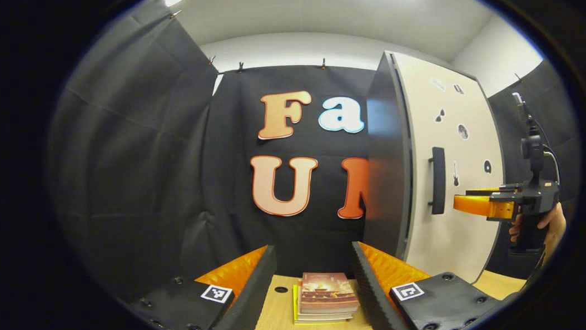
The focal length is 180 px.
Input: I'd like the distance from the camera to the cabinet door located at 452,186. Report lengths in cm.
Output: 26.4cm.
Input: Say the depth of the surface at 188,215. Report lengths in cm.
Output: 70.0cm.
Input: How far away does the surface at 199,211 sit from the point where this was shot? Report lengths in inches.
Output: 30.2in.
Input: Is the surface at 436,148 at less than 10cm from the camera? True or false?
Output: False.
